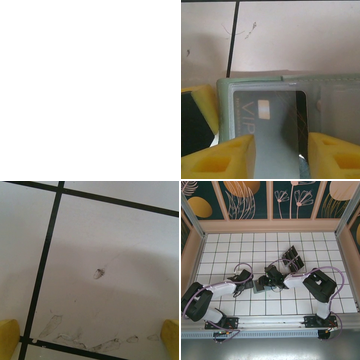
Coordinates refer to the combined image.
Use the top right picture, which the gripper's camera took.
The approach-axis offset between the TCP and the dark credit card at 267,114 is 2.4 centimeters.
